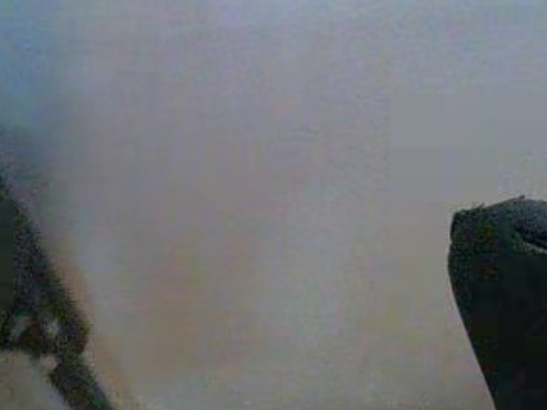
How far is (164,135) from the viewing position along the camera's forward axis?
350 millimetres

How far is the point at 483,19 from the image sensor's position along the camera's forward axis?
11.47 inches

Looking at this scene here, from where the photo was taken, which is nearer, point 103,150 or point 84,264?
point 103,150

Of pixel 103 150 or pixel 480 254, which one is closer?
pixel 480 254

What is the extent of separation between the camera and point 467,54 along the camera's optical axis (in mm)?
307

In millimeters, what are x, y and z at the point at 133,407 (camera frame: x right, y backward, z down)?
(-137, -680, 199)

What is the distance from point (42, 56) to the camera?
0.989 ft

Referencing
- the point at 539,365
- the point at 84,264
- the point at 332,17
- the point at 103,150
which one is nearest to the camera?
the point at 539,365

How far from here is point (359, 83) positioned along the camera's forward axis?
12.61 inches

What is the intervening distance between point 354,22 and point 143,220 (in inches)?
7.37

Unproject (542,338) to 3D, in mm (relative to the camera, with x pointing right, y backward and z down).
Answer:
(30, -84, 15)

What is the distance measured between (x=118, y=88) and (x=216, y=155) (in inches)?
2.64

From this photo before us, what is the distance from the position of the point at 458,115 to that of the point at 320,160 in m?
0.071

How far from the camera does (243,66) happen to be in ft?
1.018

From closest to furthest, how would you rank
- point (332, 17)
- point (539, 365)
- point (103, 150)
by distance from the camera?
point (539, 365) → point (332, 17) → point (103, 150)

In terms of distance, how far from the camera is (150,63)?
0.308m

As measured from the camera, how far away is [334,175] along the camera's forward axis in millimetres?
376

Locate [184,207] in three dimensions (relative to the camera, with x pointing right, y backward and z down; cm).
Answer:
(-5.2, -40.3, 0.2)

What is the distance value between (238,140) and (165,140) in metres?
0.037

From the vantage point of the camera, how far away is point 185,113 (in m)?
0.336

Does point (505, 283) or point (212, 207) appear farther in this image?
point (212, 207)
